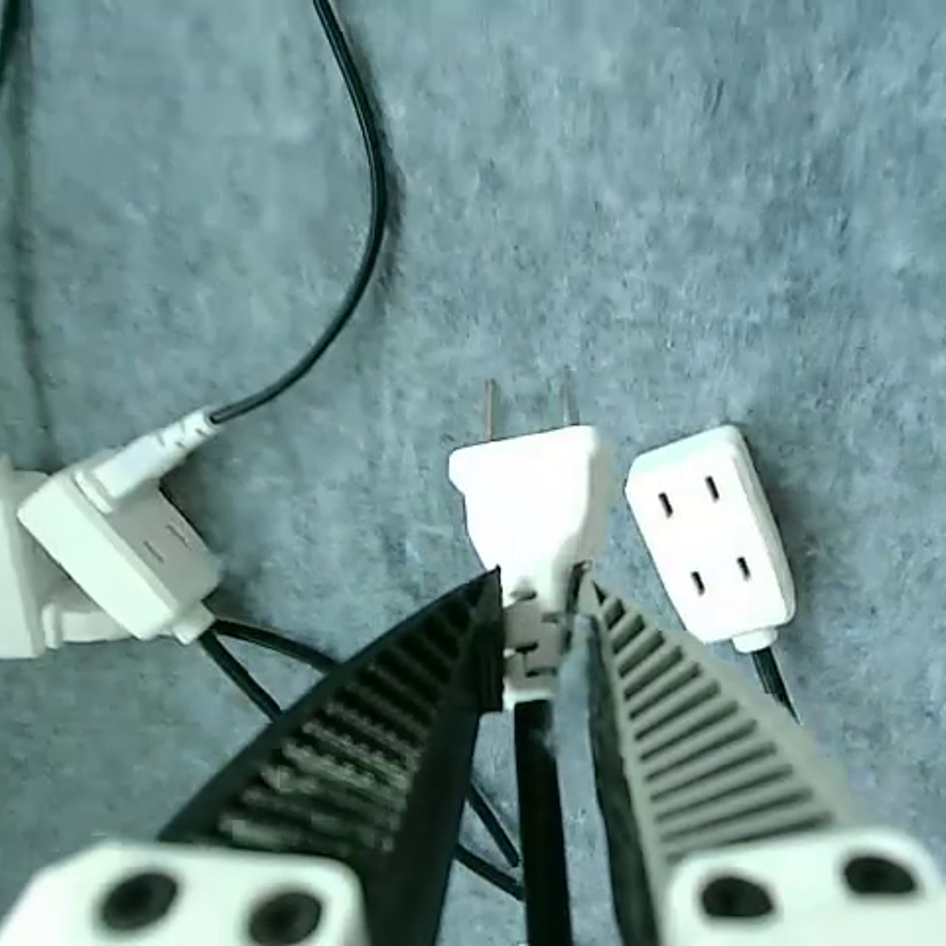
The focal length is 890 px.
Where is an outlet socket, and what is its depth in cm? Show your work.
Position in the image: (710, 535)
Opposite edges: (676, 442), (753, 651)
Span in the image = sqrt((753 - 676)^2 + (651 - 442)^2) = 223 px
Actual span ≈ 5.8 cm
Depth = focal length * actual span / span in the image = 890 * 5.8 / 223 = 23.1 cm
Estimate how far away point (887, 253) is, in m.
0.206
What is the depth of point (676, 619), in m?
0.246
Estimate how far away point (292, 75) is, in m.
0.214
